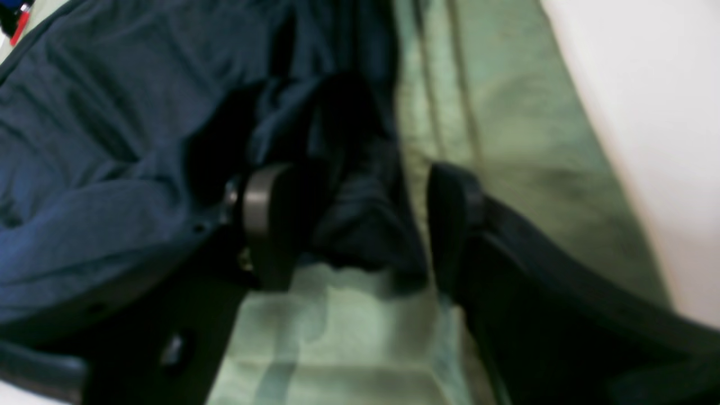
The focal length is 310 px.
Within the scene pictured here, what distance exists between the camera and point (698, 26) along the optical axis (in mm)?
112

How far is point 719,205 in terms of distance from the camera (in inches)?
4.03

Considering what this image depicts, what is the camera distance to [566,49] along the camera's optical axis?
12.4cm

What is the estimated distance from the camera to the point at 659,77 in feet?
0.374

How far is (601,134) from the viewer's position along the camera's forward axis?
0.382 feet

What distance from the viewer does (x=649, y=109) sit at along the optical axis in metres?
0.113

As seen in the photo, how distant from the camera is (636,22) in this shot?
0.393 ft

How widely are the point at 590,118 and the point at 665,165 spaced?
3.0 centimetres

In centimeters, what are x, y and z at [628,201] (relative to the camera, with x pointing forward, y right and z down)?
(10.8, 9.5, -0.1)

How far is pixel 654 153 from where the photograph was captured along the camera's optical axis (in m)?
0.111

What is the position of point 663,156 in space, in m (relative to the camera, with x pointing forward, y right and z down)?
(0.110, 0.109, -0.017)

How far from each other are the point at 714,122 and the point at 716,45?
0.097ft

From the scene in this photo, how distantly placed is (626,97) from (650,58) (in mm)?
17

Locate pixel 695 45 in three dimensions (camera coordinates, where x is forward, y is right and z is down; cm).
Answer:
(11.1, 12.4, -5.9)

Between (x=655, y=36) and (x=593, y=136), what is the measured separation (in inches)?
1.86

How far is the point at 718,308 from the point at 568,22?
0.387 feet

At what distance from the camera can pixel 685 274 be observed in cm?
10.0
